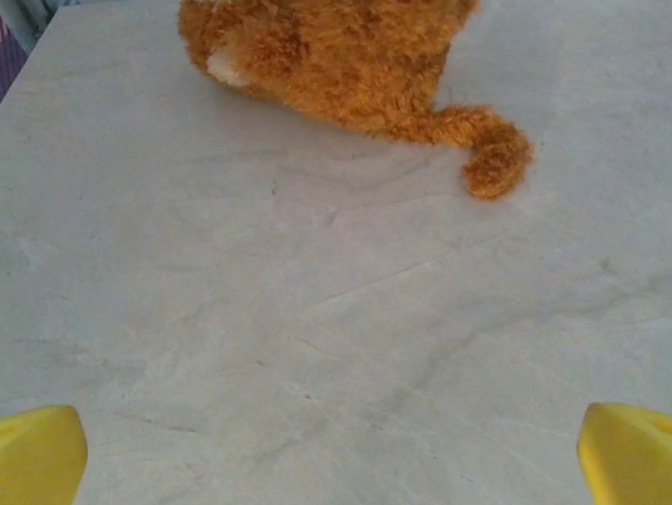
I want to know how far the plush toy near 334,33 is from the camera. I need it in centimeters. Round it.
About 25 centimeters from the camera.
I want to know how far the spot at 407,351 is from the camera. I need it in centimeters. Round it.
About 22 centimeters from the camera.
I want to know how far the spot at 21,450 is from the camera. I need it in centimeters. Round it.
About 8 centimeters from the camera.
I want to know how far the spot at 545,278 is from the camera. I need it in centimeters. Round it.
About 24 centimeters from the camera.
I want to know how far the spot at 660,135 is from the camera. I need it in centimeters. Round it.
About 28 centimeters from the camera.
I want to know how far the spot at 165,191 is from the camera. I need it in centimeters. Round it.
About 30 centimeters from the camera.
